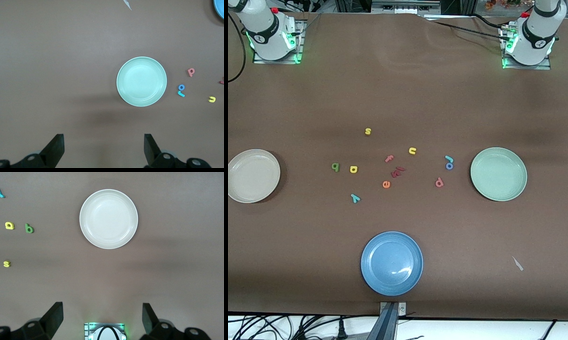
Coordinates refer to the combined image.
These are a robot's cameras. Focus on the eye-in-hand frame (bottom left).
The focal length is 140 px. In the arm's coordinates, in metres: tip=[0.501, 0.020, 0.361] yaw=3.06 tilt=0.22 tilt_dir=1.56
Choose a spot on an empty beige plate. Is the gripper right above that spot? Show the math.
Empty beige plate: at (108, 218)
Going straight down, the gripper lands at: (107, 241)
Gap right in the image ≈ 0.006 m
Gap up in the image ≈ 0.080 m
Image right, in the arm's axes = (cos(yaw), sin(yaw)) = (cos(3.06), sin(3.06)) = (-0.997, 0.082)
Image up, in the arm's axes = (-sin(yaw), cos(yaw)) = (-0.082, -0.997)
Move = gap right × image right + gap up × image up = 0.006 × (-0.997, 0.082) + 0.080 × (-0.082, -0.997) = (-0.013, -0.079) m
Target = tip + move = (0.501, 0.020) + (-0.013, -0.079) = (0.488, -0.059) m
Length of the move = √((-0.013)² + (-0.079)²) = 0.080 m
Lined up (within 0.02 m)? 0.080 ≥ 0.02, so no
